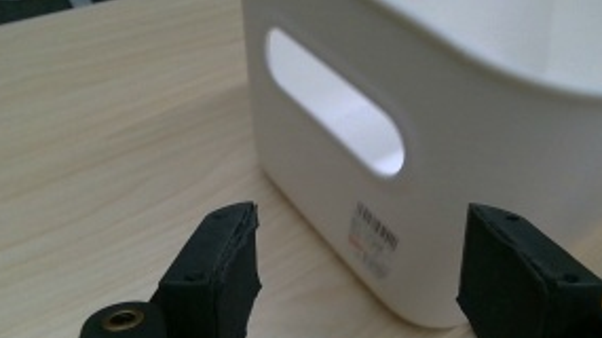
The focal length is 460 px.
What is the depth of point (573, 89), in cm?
10.5
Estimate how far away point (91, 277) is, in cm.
23.3
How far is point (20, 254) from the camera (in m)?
0.239
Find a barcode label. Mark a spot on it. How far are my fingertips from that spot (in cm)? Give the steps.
Where the fingertips would meet: at (361, 248), depth: about 11.4 cm
Barcode label: at (370, 235), depth: about 19.7 cm
Ahead = object depth - fingertip depth = 19.7 - 11.4 = 8.3 cm
Right of the fingertips: about 1.1 cm
Down from the fingertips: about 0.0 cm
Total distance = sqrt(ahead^2 + right^2 + down^2) = sqrt(8.3^2 + 1.1^2 + 0.0^2) = 8.4 cm
